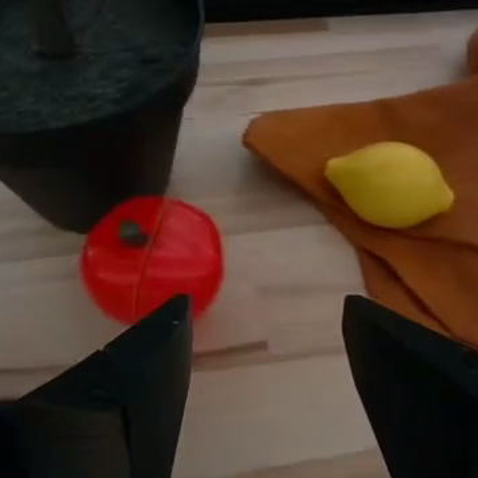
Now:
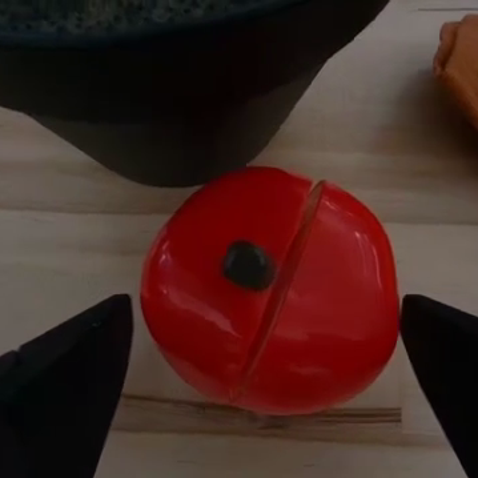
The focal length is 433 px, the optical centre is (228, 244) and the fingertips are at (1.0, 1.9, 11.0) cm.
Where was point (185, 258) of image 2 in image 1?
[103, 242]
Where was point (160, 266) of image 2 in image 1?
[89, 259]
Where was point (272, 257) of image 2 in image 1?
[147, 231]
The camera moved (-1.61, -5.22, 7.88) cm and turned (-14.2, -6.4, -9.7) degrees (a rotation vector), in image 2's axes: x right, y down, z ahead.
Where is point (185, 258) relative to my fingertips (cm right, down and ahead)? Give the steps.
In image 1: (103, 242)
Lens distortion: small
Corrected for the turn = (103, 242) rotated by (14.2, 6.4, 9.7) degrees = (162, 117)
Parallax in y = 117 - 258 = -141 px
Pixels from centre = 117 - 244 = -127 px
Depth = (focal length × move down - pixels from centre × move ahead) / parallax = (433 × (-5.22) - (-127) × 7.88) / (-141) = (-2260.26 - (-1000.76)) / (-141) = -1259.5 / (-141) = 8.9 cm
Right of the camera = (x - centre x) × depth / focal length = (185 - 228) × 8.9 / 433 = -0.9 cm
Down from the camera = (y - centre y) × depth / focal length = (258 - 244) × 8.9 / 433 = 0.3 cm
Offset = (right, down, depth) - fingertips = (-0.9, 0.3, 8.9) - (1.0, 1.9, 11.0) = (-1.9, -1.6, -2.1) cm
If I closed now, would that point be between the fingertips? no
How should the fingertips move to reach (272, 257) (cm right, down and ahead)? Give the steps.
In image 1: (147, 231)
Lens distortion: small
Corrected for the turn = (147, 231) rotated by (14.2, 6.4, 9.7) degrees = (207, 112)
Parallax in y = 112 - 257 = -145 px
Pixels from centre = 112 - 244 = -132 px
Depth = (focal length × move down - pixels from centre × move ahead) / parallax = (433 × (-5.22) - (-132) × 7.88) / (-145) = (-2260.26 - (-1040.16)) / (-145) = -1220.1 / (-145) = 8.4 cm
Right of the camera = (x - centre x) × depth / focal length = (272 - 228) × 8.4 / 433 = 0.9 cm
Down from the camera = (y - centre y) × depth / focal length = (257 - 244) × 8.4 / 433 = 0.3 cm
Offset = (right, down, depth) - fingertips = (0.9, 0.3, 8.4) - (1.0, 1.9, 11.0) = (-0.1, -1.6, -2.6) cm
If I closed now, would that point be between the fingertips? no
